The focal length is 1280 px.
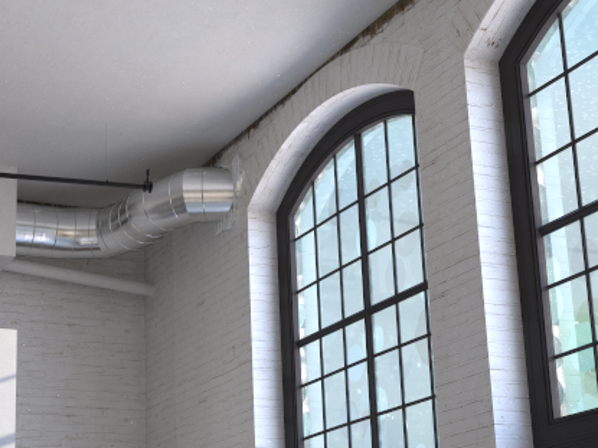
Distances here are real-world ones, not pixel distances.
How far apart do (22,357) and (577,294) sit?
19.6 feet

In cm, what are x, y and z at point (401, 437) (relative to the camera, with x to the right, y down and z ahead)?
(68, 142, 846)

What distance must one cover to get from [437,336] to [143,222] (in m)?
3.84

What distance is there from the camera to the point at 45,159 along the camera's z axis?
10907 mm

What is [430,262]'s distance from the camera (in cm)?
780

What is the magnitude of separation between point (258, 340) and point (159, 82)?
2.13m

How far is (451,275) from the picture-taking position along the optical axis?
7.58 metres

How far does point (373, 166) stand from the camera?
9.19 meters

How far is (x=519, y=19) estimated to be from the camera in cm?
767

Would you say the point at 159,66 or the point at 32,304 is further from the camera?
the point at 32,304

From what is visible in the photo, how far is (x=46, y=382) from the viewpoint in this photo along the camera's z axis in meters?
11.4

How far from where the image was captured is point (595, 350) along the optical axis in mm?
6840

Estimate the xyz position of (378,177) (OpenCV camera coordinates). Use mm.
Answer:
(562, -325, 9110)

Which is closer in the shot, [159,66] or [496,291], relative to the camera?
[496,291]

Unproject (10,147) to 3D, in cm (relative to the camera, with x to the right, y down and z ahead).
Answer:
(-240, -63, 1063)

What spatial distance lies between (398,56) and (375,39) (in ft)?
1.22

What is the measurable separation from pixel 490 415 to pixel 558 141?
1.61 metres

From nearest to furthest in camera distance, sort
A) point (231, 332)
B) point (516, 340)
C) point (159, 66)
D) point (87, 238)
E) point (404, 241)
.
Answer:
point (516, 340), point (404, 241), point (159, 66), point (231, 332), point (87, 238)

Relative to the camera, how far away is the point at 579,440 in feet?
22.3

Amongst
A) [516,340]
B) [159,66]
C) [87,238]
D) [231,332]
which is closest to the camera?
[516,340]

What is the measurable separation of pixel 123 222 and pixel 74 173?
0.69 m

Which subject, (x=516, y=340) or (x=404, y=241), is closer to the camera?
(x=516, y=340)

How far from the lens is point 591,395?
6.84 metres
